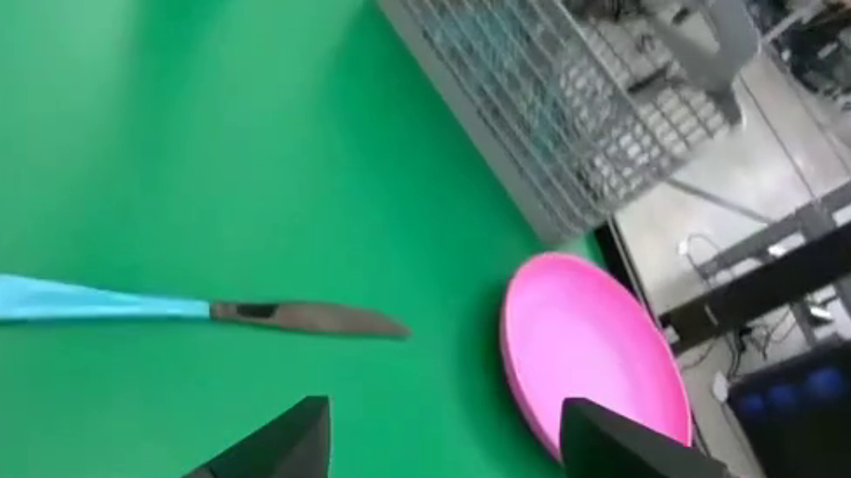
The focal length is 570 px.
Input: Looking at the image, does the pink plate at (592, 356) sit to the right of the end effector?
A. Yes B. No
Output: A
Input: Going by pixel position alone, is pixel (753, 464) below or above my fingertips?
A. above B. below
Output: B
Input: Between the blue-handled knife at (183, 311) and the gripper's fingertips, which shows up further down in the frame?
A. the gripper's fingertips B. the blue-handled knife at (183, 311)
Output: A
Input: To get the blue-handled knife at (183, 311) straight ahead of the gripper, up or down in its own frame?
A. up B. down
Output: B
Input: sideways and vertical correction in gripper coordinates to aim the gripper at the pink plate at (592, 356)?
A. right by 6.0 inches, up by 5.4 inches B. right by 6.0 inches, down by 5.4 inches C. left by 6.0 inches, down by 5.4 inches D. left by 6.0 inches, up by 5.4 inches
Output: B
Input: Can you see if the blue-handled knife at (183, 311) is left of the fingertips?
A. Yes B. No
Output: A
